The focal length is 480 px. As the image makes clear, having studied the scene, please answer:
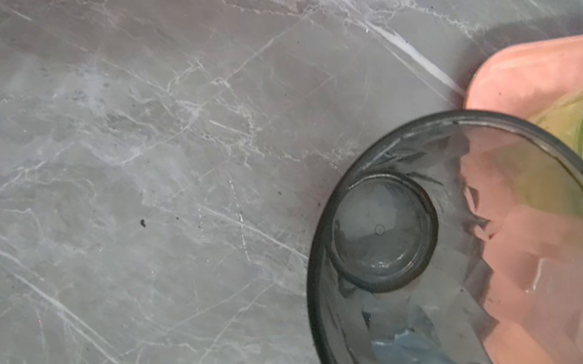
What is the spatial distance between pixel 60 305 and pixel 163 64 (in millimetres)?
125

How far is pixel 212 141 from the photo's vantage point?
0.257m

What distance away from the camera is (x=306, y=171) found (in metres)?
0.256

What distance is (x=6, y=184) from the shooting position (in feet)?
0.847

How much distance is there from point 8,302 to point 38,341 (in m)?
0.023

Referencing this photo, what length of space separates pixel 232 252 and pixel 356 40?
4.90 inches

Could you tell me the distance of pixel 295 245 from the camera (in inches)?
10.11

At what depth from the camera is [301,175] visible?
25.6 centimetres

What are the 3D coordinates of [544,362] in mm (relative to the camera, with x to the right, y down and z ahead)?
(73, 48, 133)

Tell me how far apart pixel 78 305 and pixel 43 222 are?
0.043 m

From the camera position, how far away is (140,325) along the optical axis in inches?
10.17

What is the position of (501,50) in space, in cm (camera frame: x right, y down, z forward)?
(11.8, -6.9, 25.4)

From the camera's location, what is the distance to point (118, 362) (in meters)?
0.259

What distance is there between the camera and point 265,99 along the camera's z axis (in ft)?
0.840

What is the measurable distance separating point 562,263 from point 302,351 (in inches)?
6.06

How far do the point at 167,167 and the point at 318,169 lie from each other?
0.078 meters

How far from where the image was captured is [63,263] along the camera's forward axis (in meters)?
0.258

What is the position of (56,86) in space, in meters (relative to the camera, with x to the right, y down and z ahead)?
(-0.118, -0.047, 0.257)
